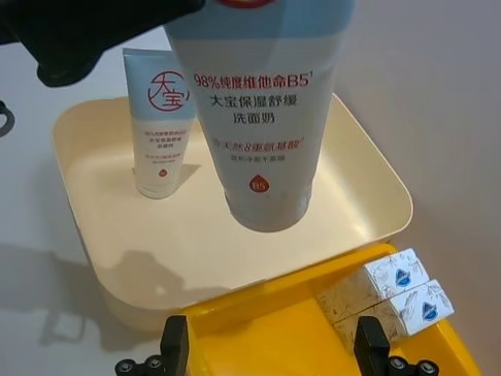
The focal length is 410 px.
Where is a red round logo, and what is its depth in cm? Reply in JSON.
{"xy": [167, 92], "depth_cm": 35.8}
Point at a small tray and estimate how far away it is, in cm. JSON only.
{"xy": [162, 257], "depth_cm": 43.2}
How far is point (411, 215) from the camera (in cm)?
43.9
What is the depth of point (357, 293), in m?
0.377
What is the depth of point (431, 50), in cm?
39.4
